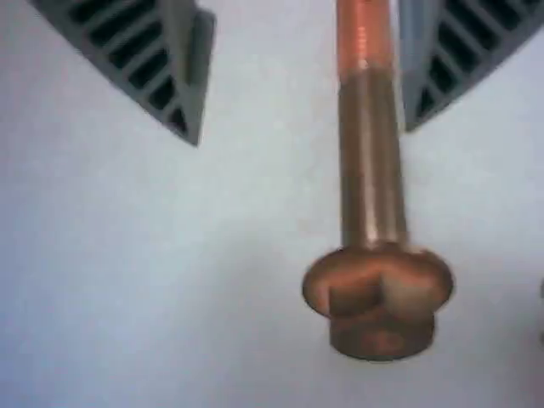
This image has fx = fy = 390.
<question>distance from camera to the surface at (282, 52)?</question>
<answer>Estimated at 12 centimetres.</answer>
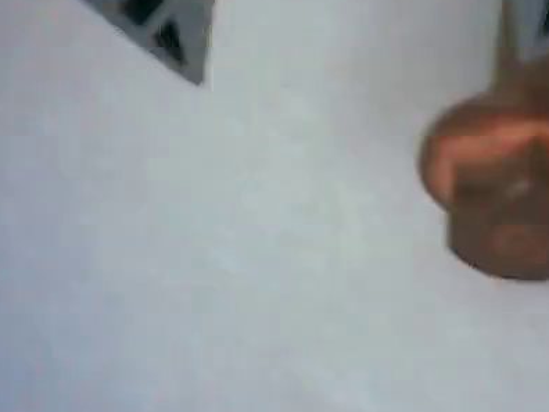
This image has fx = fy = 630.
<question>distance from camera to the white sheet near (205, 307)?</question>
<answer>Estimated at 17 centimetres.</answer>
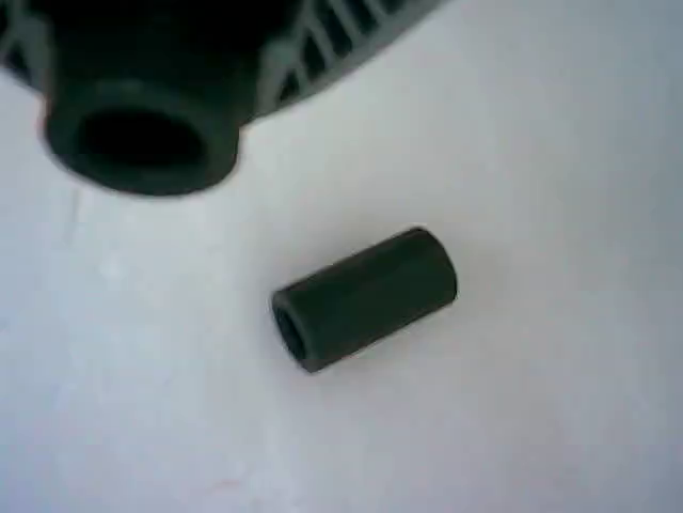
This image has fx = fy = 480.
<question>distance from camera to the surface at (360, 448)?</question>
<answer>Estimated at 24 centimetres.</answer>
